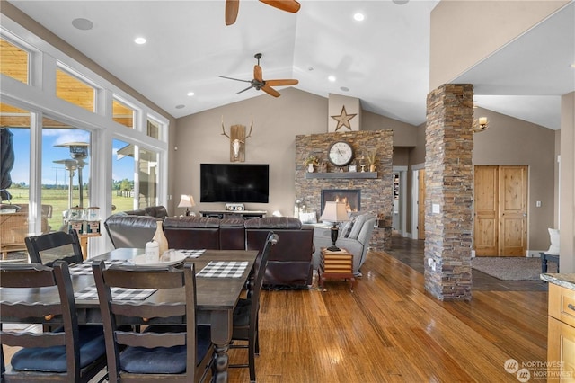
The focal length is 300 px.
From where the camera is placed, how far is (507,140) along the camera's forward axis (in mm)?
6324

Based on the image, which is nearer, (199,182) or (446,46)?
(446,46)

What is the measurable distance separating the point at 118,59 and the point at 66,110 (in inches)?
52.4

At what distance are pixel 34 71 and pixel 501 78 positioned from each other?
18.2 feet

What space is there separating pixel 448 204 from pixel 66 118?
5.19 meters

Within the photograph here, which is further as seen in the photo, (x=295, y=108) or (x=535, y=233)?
(x=295, y=108)

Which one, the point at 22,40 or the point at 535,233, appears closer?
the point at 22,40

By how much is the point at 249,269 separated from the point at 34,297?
45.6 inches

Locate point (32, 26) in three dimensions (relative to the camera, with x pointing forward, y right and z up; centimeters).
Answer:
(346, -299, 193)

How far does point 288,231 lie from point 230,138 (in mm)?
5133

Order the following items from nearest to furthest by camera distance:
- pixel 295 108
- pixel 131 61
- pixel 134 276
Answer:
pixel 134 276
pixel 131 61
pixel 295 108

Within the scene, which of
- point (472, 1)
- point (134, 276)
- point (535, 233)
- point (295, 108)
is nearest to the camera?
point (134, 276)

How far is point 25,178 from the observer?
3393 mm

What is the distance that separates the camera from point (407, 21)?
160 inches

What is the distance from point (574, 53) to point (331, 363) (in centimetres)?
365

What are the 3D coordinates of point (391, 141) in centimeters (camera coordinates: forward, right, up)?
(720, 253, 122)

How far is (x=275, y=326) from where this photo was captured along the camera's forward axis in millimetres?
2914

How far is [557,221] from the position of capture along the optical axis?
243 inches

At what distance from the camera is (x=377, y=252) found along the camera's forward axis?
6.75m

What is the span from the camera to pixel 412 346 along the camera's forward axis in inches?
101

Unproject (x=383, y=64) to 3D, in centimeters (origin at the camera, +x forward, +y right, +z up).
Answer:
(535, 173, 230)

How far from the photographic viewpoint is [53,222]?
3.89 meters

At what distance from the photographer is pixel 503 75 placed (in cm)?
342
